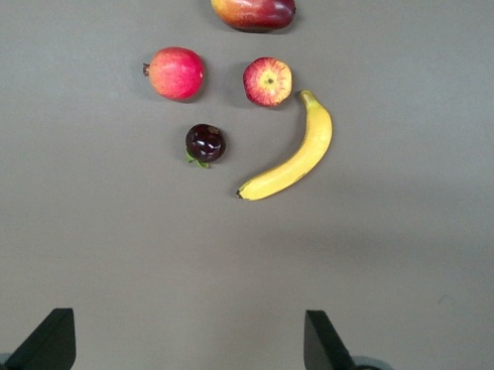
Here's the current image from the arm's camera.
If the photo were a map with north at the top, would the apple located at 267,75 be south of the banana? no
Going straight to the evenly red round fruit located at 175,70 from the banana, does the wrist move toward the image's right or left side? left
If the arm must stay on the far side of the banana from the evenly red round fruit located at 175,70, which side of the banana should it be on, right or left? right
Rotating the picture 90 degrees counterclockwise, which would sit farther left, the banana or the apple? the apple
